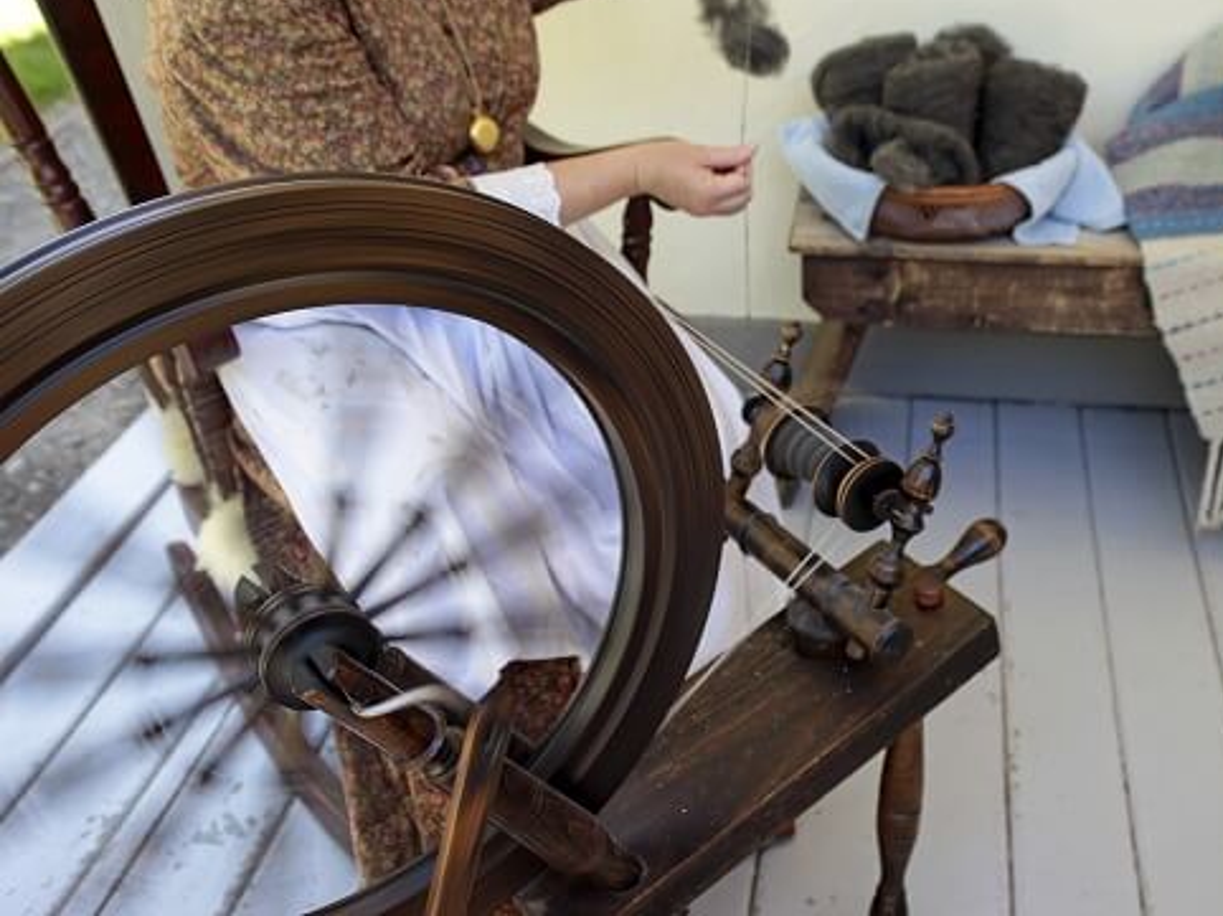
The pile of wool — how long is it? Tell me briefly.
The true length of the pile of wool, not its pixel size, is 0.37 m.
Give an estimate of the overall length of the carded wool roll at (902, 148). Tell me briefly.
The real-world length of the carded wool roll at (902, 148) comes to approximately 0.22 m.
